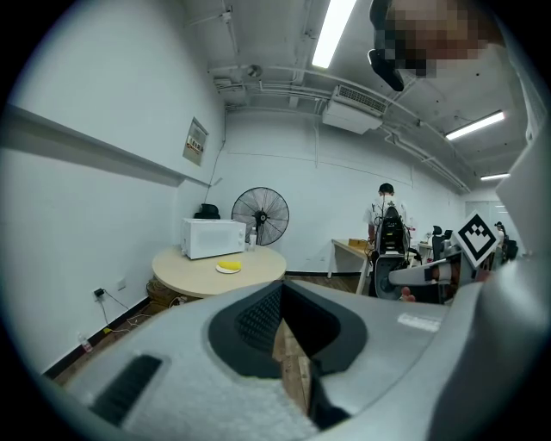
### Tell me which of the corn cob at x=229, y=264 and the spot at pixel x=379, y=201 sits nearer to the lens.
the corn cob at x=229, y=264

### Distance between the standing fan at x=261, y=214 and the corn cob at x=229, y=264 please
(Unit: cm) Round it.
102 centimetres

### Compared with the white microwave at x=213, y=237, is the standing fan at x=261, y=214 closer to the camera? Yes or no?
no

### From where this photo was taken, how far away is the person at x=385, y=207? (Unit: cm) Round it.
117 centimetres

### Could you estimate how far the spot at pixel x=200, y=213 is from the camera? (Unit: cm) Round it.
176 centimetres

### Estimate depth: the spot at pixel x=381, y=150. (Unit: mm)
2273 millimetres

